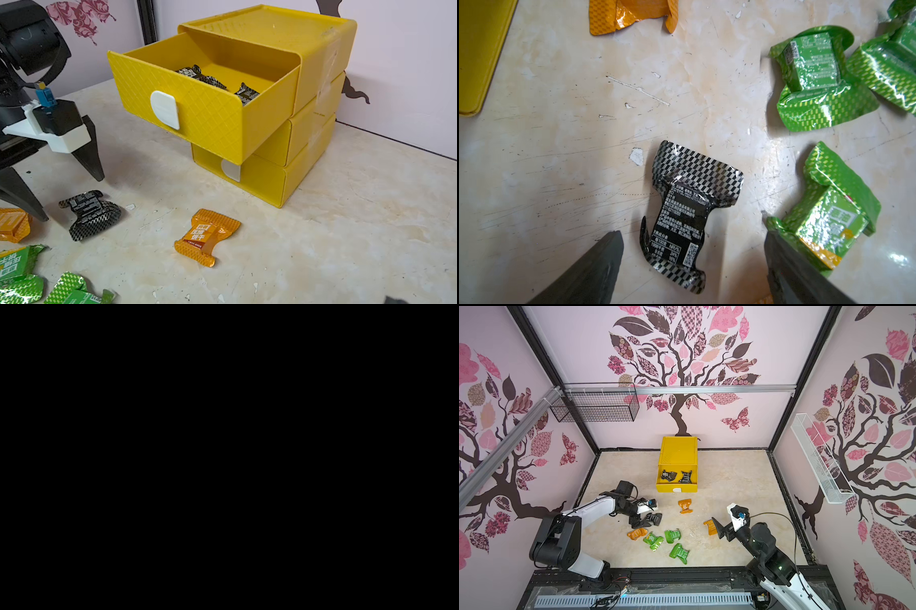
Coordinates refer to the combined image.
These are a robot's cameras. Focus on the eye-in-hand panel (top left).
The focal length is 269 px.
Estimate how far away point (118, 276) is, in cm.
33.1
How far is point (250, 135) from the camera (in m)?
0.251
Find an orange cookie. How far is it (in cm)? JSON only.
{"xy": [2, 224], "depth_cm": 35.8}
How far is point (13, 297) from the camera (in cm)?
29.7
